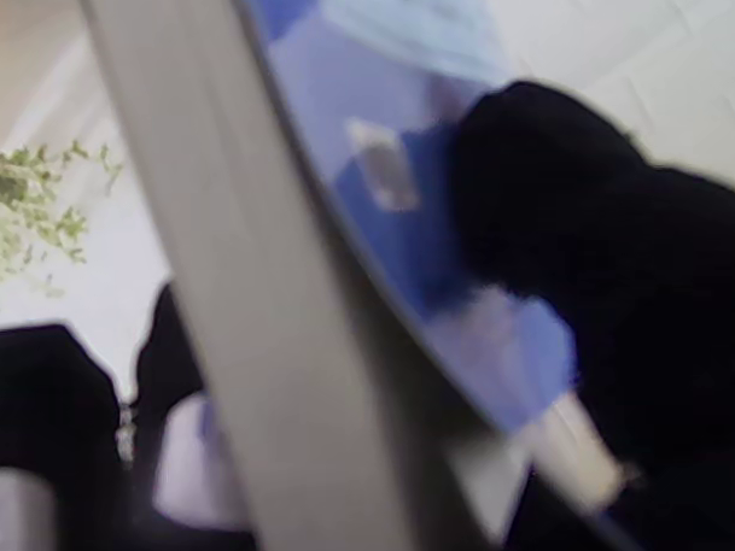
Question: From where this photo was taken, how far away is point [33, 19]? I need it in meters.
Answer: 0.405 m

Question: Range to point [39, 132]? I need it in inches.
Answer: 16.1 in

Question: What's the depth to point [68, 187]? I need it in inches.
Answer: 16.3 in

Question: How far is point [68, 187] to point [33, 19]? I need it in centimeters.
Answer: 11.3 cm

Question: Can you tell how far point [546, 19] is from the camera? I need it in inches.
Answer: 19.6 in

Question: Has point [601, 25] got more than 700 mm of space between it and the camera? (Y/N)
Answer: N

